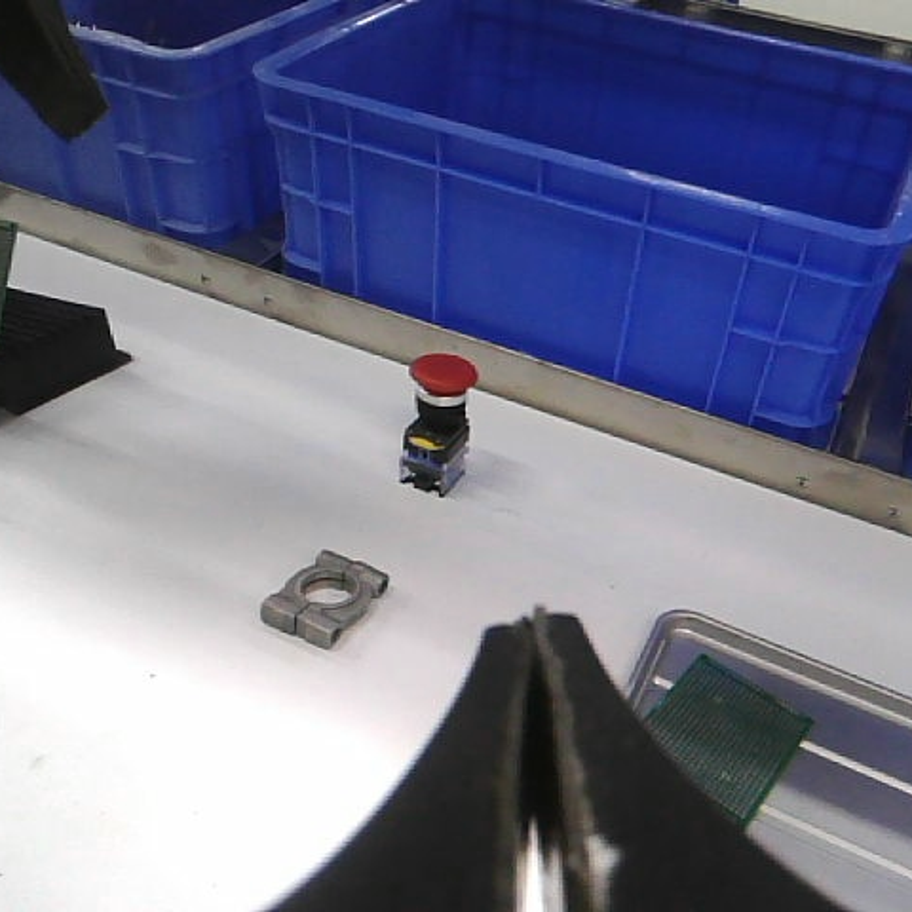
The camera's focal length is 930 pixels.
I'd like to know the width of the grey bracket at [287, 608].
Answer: about 0.050 metres
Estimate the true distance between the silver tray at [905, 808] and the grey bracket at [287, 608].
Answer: about 0.286 metres
